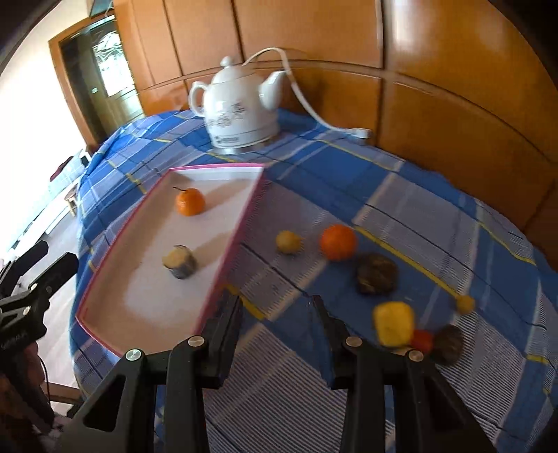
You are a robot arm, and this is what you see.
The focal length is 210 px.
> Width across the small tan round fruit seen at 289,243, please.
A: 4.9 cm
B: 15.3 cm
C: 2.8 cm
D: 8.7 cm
C: 2.8 cm
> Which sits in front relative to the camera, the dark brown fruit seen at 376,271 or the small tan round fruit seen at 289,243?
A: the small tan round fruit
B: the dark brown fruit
B: the dark brown fruit
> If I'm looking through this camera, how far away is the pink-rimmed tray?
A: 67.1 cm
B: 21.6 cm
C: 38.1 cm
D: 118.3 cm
B: 21.6 cm
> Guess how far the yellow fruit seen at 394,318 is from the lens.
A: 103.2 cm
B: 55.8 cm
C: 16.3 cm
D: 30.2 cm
C: 16.3 cm
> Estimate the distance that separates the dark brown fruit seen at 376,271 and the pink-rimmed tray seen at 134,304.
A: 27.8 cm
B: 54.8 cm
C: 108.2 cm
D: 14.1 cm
A: 27.8 cm
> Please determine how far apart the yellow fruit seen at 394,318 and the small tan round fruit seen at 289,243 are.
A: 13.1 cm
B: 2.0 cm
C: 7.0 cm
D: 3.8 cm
A: 13.1 cm
